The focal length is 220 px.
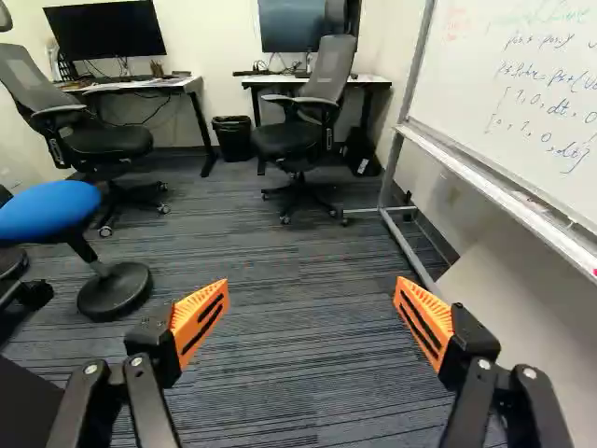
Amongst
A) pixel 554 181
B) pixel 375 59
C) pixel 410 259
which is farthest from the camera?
pixel 375 59

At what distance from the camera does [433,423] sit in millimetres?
745

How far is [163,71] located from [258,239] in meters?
1.93

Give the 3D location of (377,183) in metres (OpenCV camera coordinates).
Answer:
(0.654, -0.475, 2.050)

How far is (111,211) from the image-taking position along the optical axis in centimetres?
156.5

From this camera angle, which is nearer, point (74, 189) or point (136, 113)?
point (74, 189)

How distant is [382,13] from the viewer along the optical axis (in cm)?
191.4

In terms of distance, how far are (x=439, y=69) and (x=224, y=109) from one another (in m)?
2.10

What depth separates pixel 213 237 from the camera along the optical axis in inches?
57.91

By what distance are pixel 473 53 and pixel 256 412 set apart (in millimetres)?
1445

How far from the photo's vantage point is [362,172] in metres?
2.10

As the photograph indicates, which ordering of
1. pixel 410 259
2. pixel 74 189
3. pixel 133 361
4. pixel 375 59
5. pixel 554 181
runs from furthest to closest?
pixel 375 59 > pixel 410 259 > pixel 74 189 > pixel 554 181 > pixel 133 361

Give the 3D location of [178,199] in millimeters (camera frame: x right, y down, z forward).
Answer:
(-1066, -293, 1827)

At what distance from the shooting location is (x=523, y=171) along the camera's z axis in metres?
0.59

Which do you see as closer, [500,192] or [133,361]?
[133,361]

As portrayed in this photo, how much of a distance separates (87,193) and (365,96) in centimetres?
235.4

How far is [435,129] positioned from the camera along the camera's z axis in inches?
37.05

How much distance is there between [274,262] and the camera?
1304 mm

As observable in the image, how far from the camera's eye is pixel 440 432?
0.73 meters

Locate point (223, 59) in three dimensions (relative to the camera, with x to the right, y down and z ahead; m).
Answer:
(-0.778, -1.632, 2.032)

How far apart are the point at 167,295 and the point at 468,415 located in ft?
4.37

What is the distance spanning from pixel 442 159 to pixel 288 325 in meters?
0.94

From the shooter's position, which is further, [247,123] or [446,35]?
[247,123]
